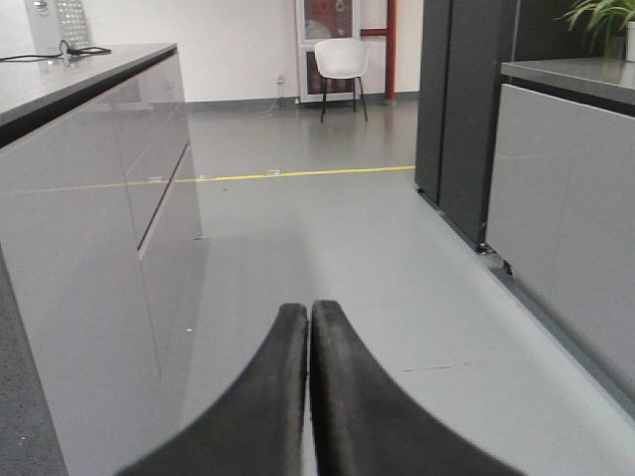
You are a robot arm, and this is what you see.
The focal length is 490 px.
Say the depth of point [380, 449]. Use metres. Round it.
0.06 metres
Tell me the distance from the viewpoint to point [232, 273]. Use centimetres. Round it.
206 centimetres
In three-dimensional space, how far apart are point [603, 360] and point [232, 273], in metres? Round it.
1.33 metres
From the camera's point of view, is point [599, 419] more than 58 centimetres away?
yes
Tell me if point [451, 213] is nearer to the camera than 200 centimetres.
no
